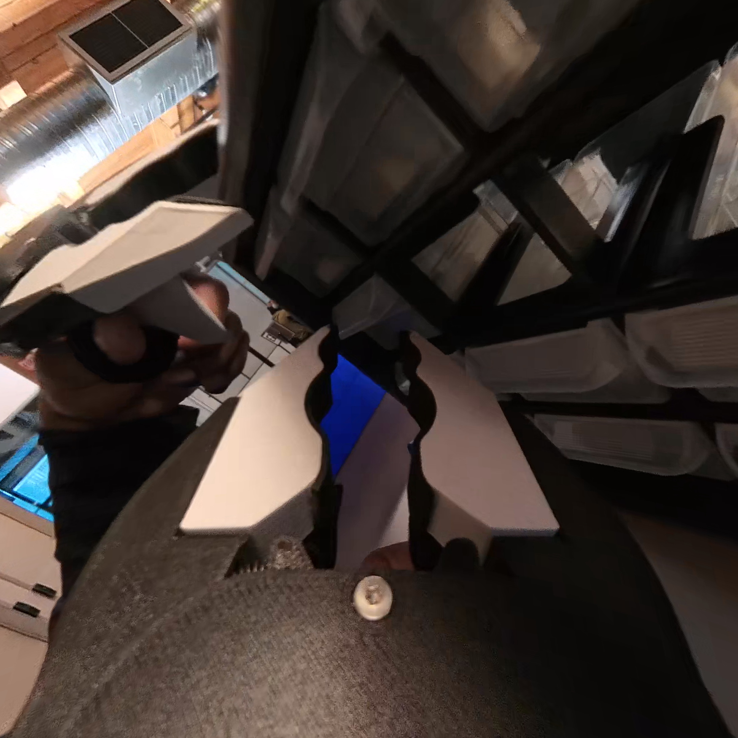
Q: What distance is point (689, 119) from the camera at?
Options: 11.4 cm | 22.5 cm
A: 11.4 cm
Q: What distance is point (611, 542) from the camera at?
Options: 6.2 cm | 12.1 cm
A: 6.2 cm
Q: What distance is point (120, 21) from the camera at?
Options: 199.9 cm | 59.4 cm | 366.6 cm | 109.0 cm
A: 199.9 cm
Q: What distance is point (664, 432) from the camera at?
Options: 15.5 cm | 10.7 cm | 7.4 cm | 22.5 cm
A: 10.7 cm
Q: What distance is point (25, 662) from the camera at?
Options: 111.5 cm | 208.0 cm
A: 208.0 cm
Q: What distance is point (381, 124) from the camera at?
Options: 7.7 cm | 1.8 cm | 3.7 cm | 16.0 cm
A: 7.7 cm
